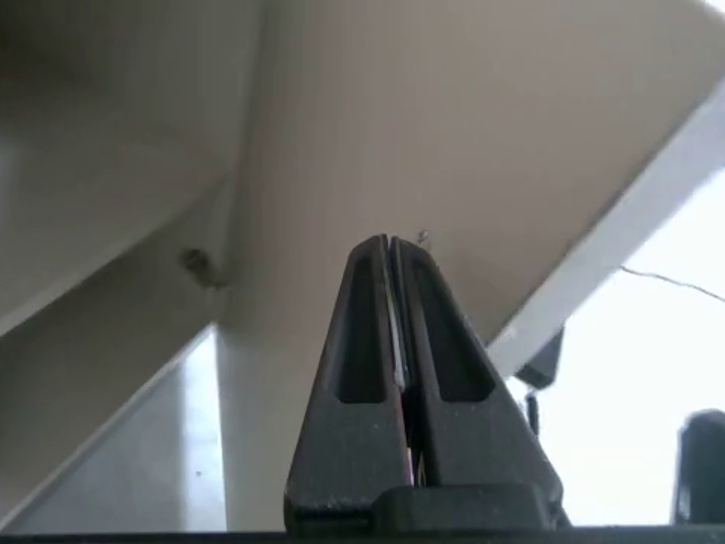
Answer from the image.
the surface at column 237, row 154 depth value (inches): 20.1
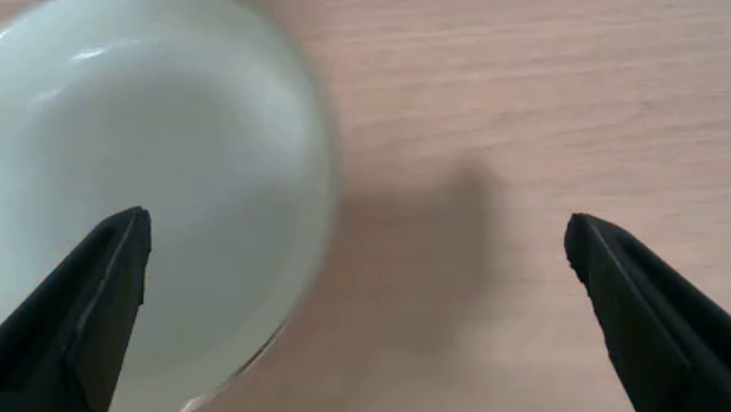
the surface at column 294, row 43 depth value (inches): 7.6
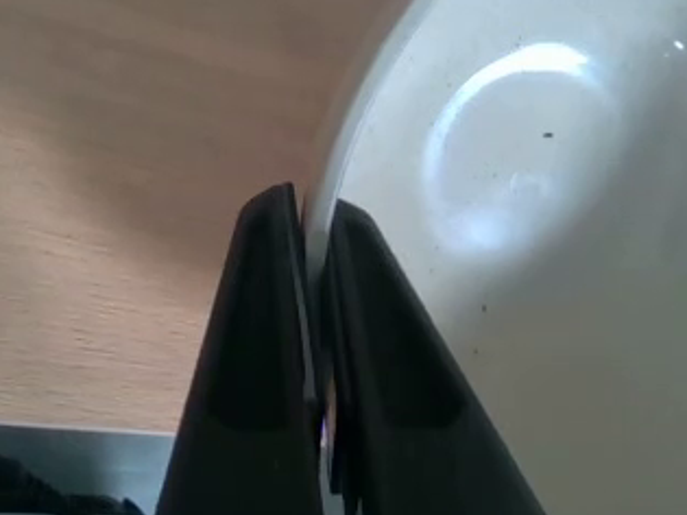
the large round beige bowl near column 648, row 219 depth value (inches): 6.9
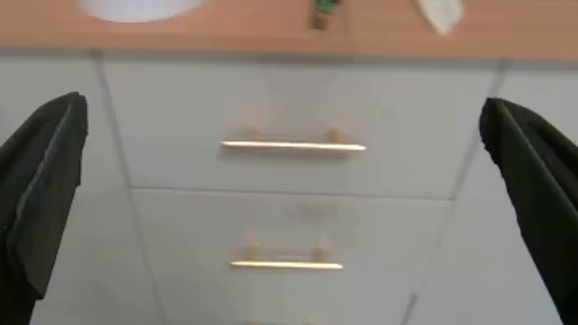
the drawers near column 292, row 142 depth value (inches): 21.8
